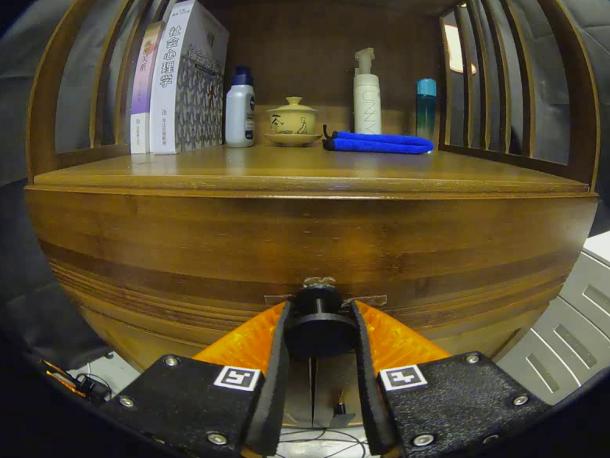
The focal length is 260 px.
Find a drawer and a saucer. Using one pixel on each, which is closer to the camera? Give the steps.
Drawer: pixel (438, 273), depth ~ 14.6 cm
Saucer: pixel (294, 140), depth ~ 34.5 cm
Compare the depths: 14.6 < 34.5
Answer: drawer
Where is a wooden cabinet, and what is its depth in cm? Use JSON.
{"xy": [141, 248], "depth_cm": 13.0}
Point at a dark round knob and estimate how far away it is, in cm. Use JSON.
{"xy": [319, 328], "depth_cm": 10.9}
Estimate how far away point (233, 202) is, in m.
0.128
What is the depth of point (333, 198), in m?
0.131
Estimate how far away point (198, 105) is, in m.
0.303
